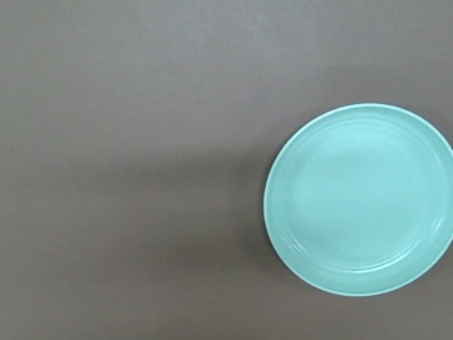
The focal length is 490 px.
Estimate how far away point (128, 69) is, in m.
0.480
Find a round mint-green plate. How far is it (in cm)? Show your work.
Pixel: (365, 190)
Edge pixels: (363, 104), (363, 295)
Span in the image = 295 - 104 = 191 px
Actual span ~ 19.6 cm
Depth = focal length * actual span / span in the image = 490 * 19.6 / 191 = 50.3 cm
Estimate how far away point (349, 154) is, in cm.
48.7
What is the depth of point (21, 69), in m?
0.483
